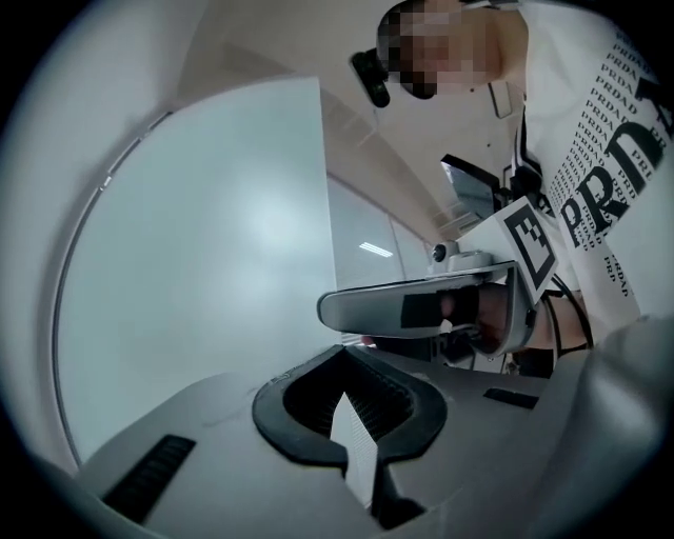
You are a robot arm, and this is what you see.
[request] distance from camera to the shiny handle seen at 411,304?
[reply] 0.088 m
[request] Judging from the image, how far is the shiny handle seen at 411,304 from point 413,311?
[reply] 0.004 m
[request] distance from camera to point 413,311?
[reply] 0.087 m
